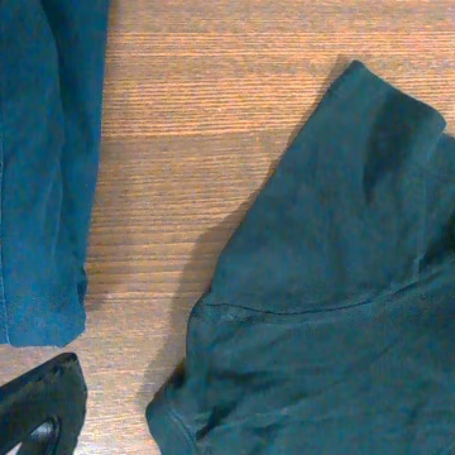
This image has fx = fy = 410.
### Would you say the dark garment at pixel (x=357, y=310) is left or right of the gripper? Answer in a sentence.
To reach the dark garment at pixel (x=357, y=310), the hand has to go right.

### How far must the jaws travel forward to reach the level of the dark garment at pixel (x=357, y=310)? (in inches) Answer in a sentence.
The remaining forward travel before the fingers are even with the dark garment at pixel (x=357, y=310) is 5.9 inches.

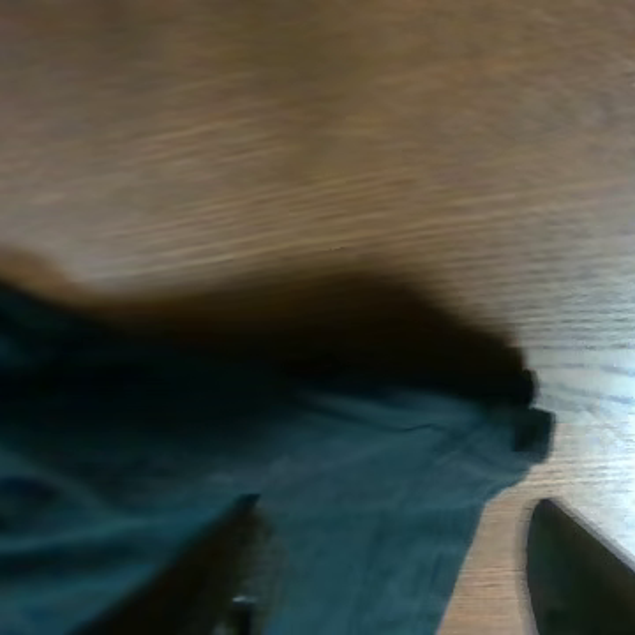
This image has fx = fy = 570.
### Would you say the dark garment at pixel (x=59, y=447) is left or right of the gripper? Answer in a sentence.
To reach the dark garment at pixel (x=59, y=447), the hand has to go left.

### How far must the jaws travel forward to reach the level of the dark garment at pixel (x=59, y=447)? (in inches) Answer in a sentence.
The remaining forward travel before the fingers are even with the dark garment at pixel (x=59, y=447) is 3.6 inches.

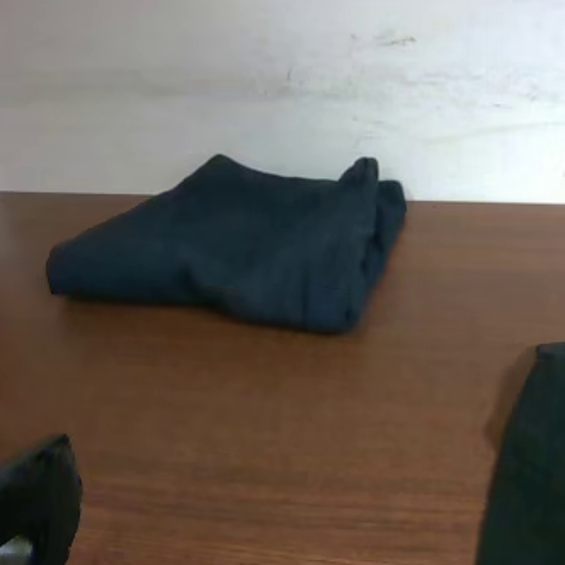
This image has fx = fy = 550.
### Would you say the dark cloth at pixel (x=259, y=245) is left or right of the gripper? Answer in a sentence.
To reach the dark cloth at pixel (x=259, y=245), the hand has to go left.

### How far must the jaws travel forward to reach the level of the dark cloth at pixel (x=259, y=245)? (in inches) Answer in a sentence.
The remaining forward travel before the fingers are even with the dark cloth at pixel (x=259, y=245) is 14.3 inches.

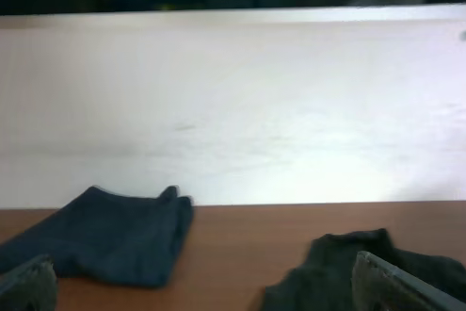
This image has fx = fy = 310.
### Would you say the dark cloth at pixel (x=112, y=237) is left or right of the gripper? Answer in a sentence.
To reach the dark cloth at pixel (x=112, y=237), the hand has to go left.

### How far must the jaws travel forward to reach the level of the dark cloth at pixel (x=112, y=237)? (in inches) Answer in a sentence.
The remaining forward travel before the fingers are even with the dark cloth at pixel (x=112, y=237) is 12.3 inches.

